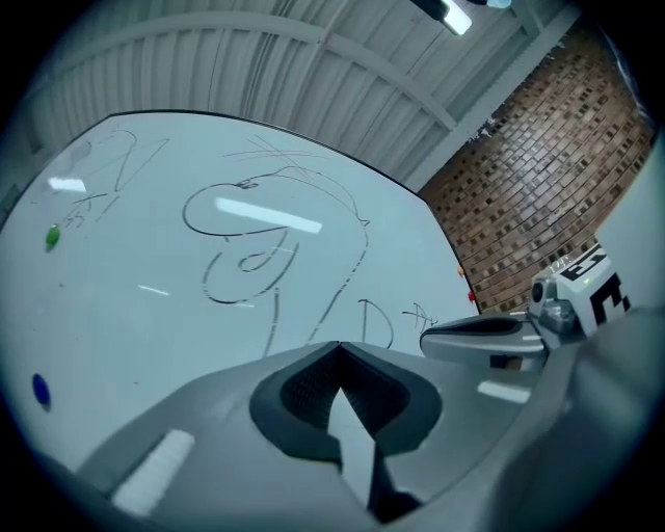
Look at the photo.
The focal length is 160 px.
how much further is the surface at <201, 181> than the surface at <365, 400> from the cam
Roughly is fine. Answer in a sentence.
Depth difference is 86 mm.
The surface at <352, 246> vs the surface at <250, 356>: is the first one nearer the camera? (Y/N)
N.
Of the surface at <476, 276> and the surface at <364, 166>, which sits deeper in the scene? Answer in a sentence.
The surface at <476, 276> is farther.
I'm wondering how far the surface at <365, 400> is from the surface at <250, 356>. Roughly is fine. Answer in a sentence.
It's about 93 mm.
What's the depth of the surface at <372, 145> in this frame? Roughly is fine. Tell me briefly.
Roughly 1351 mm from the viewpoint.
